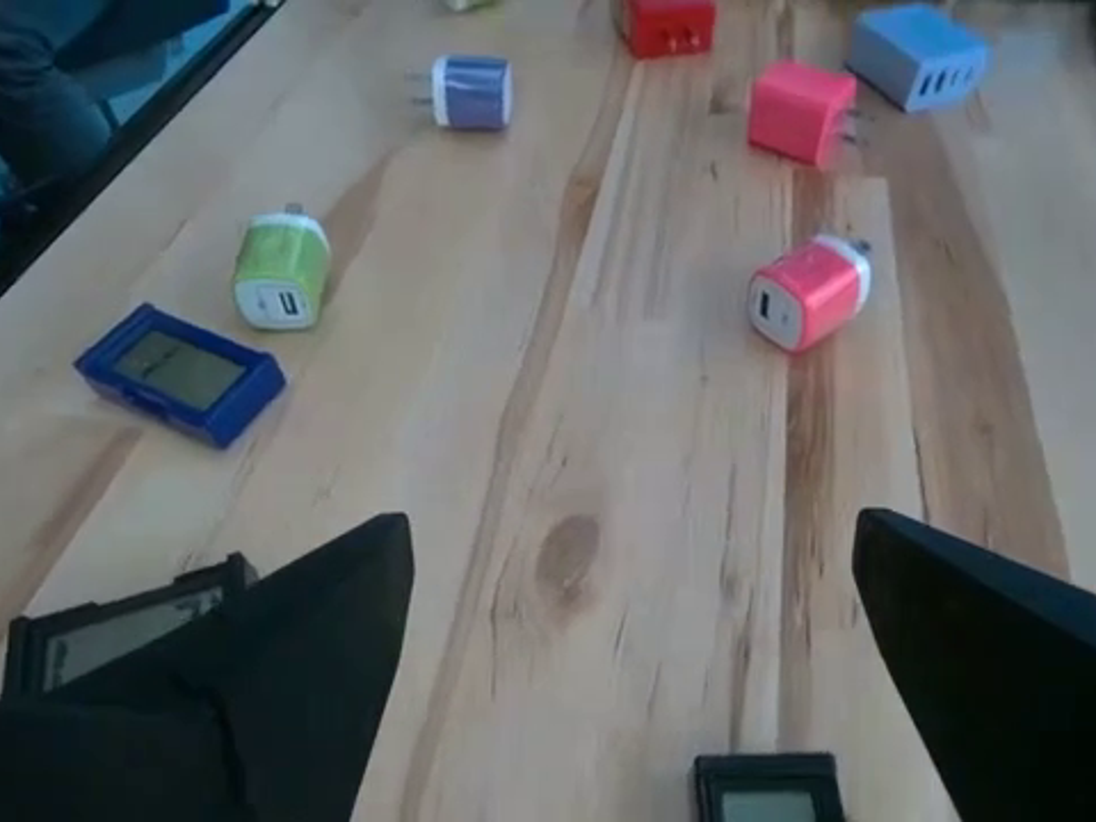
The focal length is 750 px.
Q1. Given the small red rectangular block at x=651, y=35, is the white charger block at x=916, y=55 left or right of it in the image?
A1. right

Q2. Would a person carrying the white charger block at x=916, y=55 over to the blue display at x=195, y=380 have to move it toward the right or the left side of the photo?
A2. left

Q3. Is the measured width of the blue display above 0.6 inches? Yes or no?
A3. yes

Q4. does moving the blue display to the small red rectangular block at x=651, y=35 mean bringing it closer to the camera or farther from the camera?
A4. farther

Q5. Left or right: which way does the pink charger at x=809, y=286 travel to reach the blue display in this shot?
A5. left

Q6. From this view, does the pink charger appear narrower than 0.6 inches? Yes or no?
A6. no

